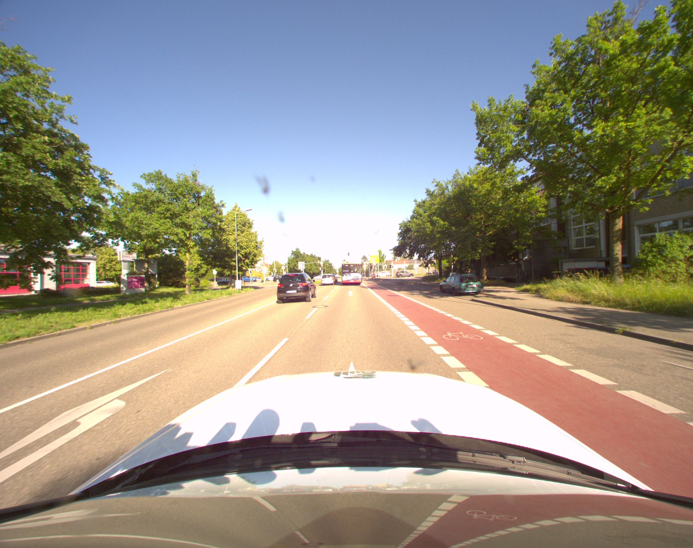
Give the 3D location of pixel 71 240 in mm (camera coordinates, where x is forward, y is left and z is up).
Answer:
(9802, 10590, 1205)

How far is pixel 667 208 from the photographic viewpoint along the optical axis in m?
16.5

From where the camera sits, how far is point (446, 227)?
2059 cm

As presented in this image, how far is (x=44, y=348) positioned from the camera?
6.53 meters

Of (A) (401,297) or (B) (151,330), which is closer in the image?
(B) (151,330)

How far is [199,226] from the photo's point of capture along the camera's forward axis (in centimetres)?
1886

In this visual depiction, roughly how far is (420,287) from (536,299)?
44.2 ft

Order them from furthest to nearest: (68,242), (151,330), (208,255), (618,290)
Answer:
(208,255) > (618,290) > (68,242) > (151,330)

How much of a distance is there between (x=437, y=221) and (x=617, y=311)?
42.4ft

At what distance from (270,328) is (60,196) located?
8.18m

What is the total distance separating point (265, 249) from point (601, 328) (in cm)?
2909

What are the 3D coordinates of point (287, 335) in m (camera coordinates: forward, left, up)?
(6.56, 1.61, -1.56)

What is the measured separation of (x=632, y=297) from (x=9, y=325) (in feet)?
69.3

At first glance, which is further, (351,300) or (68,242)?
(351,300)

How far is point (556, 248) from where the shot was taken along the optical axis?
2129 cm

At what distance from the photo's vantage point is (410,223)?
34.3 m

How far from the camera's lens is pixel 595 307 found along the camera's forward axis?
958 centimetres

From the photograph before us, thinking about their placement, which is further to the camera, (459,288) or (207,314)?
(459,288)

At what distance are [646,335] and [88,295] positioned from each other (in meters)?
31.4

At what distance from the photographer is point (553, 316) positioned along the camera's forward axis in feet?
28.0

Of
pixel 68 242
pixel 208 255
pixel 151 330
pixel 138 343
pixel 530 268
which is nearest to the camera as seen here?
pixel 138 343

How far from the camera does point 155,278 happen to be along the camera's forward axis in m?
33.9

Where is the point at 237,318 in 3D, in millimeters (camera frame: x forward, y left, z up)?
(9875, 4336, -1716)
